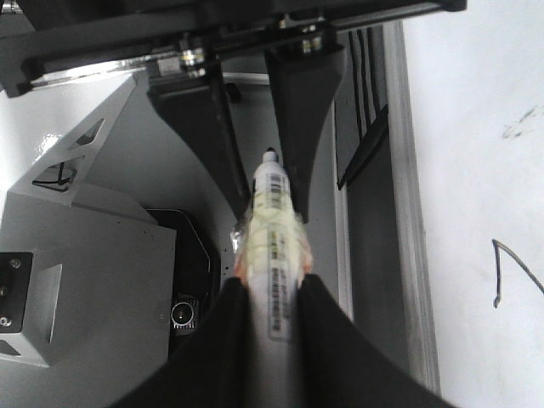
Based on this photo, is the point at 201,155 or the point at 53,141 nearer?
the point at 201,155

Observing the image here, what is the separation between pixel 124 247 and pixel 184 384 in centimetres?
70.5

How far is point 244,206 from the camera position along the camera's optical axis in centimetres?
16.0

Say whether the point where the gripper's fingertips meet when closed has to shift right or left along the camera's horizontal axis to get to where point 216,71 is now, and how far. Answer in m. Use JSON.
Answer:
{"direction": "left", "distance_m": 0.019}

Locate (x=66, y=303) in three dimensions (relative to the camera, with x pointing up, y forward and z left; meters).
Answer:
(-0.145, 0.563, 0.280)

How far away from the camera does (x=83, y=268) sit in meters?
0.607

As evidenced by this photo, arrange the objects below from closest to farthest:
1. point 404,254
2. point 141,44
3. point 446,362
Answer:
point 141,44, point 446,362, point 404,254

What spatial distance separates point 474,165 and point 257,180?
19.3 centimetres

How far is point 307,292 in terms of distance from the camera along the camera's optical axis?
10.2 centimetres

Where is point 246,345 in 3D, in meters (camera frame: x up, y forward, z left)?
(-0.034, 0.094, 0.006)

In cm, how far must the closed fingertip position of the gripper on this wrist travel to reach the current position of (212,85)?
6.9

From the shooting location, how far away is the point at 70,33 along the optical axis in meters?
0.123

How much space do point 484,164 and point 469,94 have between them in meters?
0.054

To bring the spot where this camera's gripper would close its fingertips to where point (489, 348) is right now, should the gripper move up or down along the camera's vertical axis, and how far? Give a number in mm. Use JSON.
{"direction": "down", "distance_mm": 61}

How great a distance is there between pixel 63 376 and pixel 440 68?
0.569 m

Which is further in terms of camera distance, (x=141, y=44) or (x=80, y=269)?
(x=80, y=269)

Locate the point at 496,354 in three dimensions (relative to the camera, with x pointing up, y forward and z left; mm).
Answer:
(-95, 251, -132)

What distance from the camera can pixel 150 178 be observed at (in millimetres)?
1189

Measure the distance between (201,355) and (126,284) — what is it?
2.290ft

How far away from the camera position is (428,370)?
283 millimetres

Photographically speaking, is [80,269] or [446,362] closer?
[446,362]

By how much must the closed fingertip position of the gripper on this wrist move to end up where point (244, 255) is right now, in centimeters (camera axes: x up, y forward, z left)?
(1.4, 0.7, 1.0)

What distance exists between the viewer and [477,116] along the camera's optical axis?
290 mm

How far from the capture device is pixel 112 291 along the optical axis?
26.55 inches

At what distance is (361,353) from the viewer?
77 millimetres

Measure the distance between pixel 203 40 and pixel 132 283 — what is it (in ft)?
2.257

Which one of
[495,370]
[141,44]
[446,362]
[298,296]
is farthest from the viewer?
[446,362]
